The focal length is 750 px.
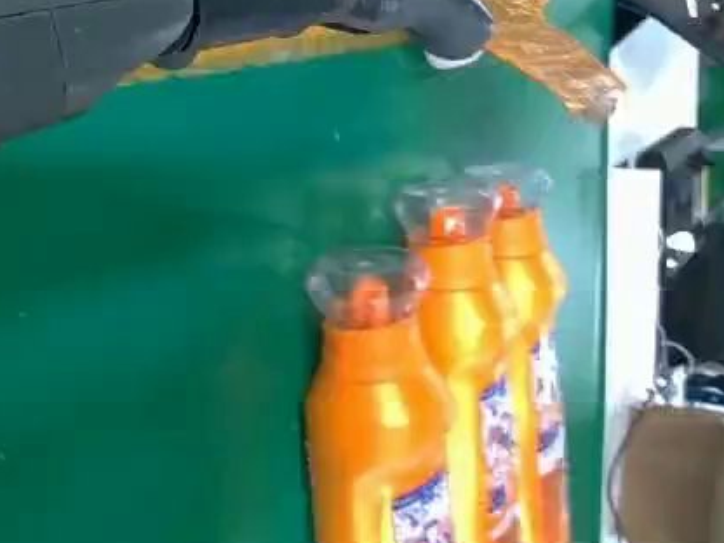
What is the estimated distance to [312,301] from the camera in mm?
387

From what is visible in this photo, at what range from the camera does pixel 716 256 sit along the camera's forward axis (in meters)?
1.105

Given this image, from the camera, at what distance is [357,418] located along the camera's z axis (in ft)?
1.179

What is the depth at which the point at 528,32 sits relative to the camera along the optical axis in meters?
0.436
